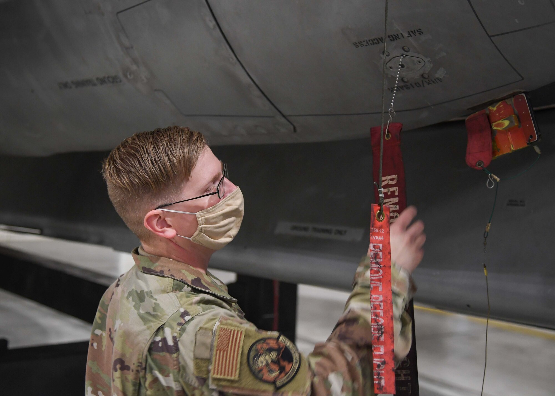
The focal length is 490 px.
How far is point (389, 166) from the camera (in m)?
1.241
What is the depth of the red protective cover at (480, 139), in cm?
149.8
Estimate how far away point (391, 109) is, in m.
1.386
